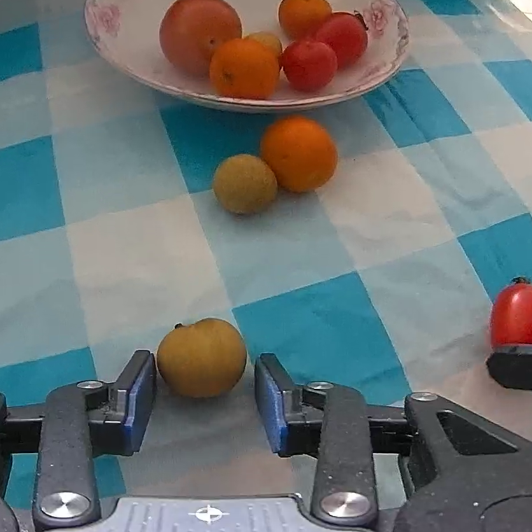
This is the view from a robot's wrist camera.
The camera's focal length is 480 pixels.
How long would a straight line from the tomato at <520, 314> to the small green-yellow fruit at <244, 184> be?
124 mm.
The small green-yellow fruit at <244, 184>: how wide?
27 mm.
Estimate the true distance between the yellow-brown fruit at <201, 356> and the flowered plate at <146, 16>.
216 mm.
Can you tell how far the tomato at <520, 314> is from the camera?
154 mm.
